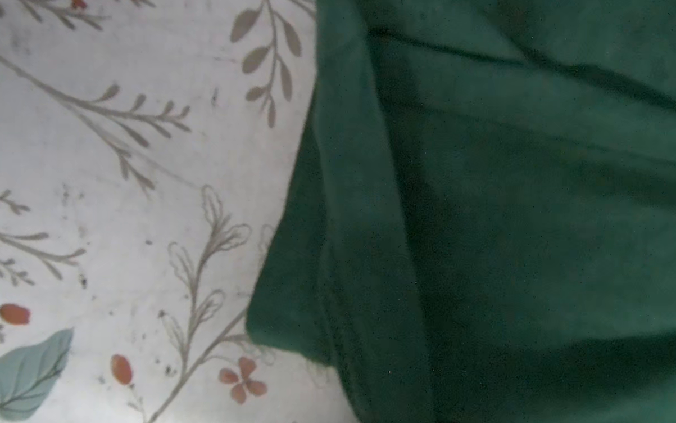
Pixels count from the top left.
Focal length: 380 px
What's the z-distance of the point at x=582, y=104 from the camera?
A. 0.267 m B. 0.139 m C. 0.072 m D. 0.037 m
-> C
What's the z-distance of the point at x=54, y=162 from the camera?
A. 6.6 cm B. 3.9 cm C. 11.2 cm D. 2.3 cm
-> C
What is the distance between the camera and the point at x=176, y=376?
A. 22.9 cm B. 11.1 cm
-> B
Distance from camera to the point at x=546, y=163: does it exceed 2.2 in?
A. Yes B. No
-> A
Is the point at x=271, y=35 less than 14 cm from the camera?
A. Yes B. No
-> A
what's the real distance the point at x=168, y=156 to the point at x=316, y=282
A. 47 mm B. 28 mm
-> A
